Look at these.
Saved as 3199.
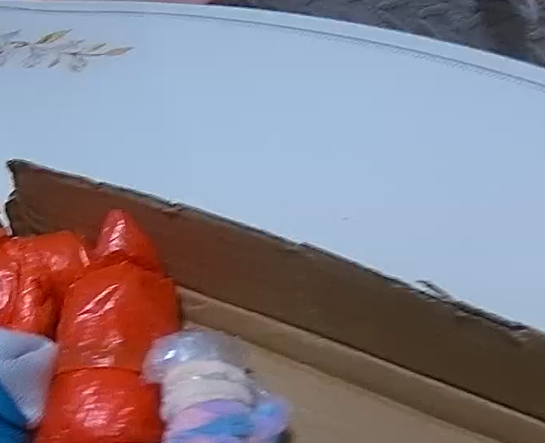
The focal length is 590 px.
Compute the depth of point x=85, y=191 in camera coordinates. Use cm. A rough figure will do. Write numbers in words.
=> twenty centimetres
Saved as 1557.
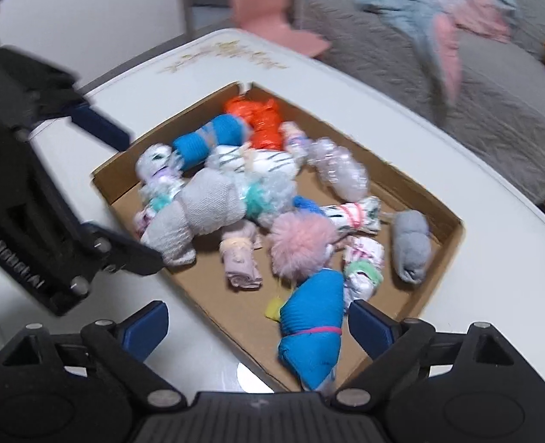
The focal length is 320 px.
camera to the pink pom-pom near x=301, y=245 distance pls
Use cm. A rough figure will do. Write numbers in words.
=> twenty-five centimetres
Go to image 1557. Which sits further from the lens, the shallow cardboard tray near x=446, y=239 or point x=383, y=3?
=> point x=383, y=3
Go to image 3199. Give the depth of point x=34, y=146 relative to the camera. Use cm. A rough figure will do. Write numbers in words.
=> thirty centimetres
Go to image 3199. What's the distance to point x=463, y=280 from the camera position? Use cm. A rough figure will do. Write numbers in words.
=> twenty-one centimetres
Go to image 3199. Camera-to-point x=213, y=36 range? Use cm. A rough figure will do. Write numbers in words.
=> thirty-five centimetres
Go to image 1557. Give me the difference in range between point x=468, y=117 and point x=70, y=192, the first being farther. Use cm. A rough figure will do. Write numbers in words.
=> fifty-five centimetres
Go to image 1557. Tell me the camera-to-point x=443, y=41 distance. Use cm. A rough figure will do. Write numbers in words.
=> seventy-seven centimetres
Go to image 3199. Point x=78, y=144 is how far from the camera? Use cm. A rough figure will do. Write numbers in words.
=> twenty-nine centimetres
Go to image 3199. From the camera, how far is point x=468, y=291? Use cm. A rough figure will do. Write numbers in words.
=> twenty-one centimetres
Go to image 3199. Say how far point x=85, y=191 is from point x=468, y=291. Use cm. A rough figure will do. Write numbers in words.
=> fourteen centimetres
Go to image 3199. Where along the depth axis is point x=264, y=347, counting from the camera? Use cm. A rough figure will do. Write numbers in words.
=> nineteen centimetres
